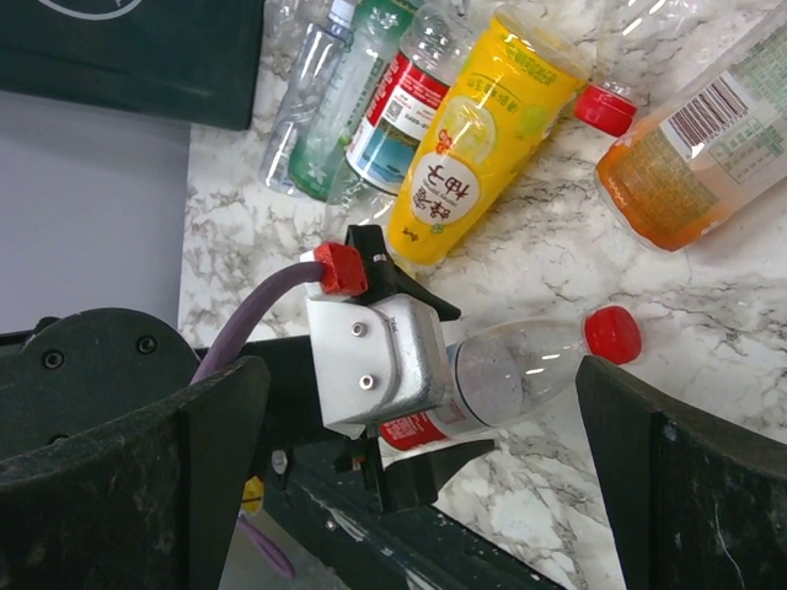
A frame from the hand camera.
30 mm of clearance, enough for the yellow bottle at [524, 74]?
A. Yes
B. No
B
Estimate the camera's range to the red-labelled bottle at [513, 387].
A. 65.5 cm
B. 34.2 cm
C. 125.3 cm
B
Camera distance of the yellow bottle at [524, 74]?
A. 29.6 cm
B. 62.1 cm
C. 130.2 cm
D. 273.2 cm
A
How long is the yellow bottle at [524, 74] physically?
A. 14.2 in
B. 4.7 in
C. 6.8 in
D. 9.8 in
C
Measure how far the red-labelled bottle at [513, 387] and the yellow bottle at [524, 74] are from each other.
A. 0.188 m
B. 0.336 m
A
